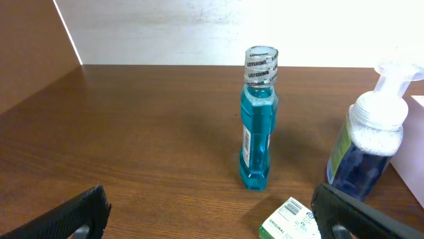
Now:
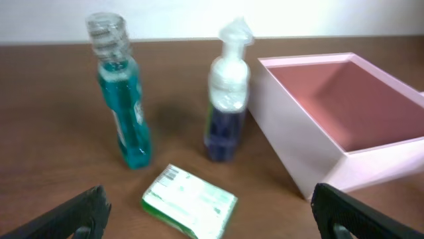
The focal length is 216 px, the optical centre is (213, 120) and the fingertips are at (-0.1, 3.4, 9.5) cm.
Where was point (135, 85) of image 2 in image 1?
[275, 112]
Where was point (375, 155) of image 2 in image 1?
out of view
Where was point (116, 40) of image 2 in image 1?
[269, 70]
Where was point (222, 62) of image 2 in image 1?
[372, 97]
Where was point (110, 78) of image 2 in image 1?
[255, 101]
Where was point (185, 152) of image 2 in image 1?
[304, 185]
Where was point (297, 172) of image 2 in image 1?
out of view
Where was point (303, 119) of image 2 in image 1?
out of view
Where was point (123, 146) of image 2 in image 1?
[246, 166]
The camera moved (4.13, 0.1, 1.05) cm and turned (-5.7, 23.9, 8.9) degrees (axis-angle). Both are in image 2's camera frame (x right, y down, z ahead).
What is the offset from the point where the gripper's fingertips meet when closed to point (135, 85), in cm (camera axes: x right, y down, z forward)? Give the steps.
In image 1: (275, 112)
Lens distortion: small
Corrected for the turn = (275, 112) rotated by (5.7, -23.9, -8.9) degrees = (180, 88)
Shift in x = 180 - 135 = 45 px
Pixels from centre = 180 - 213 = -33 px
Depth = (focal length · move right - pixels from centre · move ahead) / shift = (216 · 4.13 - (-33) · 1.05) / 45 = (892.08 - (-34.65)) / 45 = 926.73 / 45 = 20.6 cm
Right of the camera = (x - centre x) · depth / focal length = (135 - 213) · 20.6 / 216 = -7.4 cm
Down from the camera = (y - centre y) · depth / focal length = (85 - 120) · 20.6 / 216 = -3.3 cm
From the fingertips = (right, down, depth) - fingertips = (-7.4, -3.3, 20.6) - (-0.1, 3.4, 9.5) = (-7.3, -6.7, 11.1) cm
Would the fingertips close on that exact spot? no
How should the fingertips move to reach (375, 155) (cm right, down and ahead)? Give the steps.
In image 1: out of view, so can't triangulate
Depth by eye ≈ 21.8 cm
Right of the camera ≈ 16.7 cm
Down from the camera ≈ 3.6 cm
From the fingertips = (right, down, depth) - fingertips = (16.7, 3.6, 21.8) - (-0.1, 3.4, 9.5) = (16.8, 0.2, 12.3) cm
Would the fingertips close on that exact spot? no
